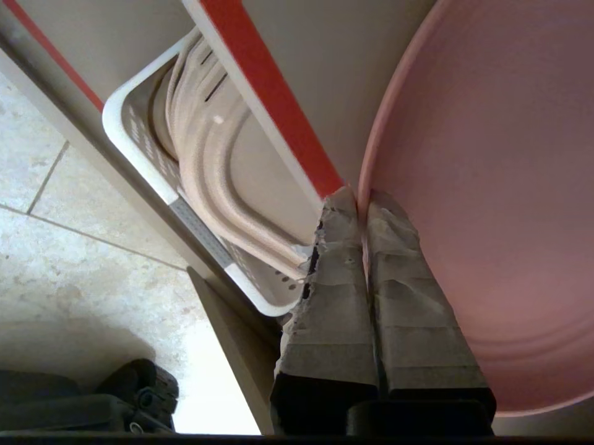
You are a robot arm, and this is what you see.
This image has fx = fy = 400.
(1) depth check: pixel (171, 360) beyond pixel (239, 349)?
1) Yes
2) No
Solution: 1
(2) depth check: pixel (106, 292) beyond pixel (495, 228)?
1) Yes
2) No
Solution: 1
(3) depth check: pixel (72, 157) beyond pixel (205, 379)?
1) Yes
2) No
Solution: 2
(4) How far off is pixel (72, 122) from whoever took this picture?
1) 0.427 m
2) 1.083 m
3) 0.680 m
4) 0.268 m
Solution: 1
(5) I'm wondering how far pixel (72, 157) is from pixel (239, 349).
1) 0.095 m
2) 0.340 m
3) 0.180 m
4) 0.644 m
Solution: 2
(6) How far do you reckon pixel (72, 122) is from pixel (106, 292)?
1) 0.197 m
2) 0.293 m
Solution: 2
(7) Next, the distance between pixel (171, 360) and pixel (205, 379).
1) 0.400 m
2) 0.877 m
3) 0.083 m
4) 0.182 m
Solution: 3
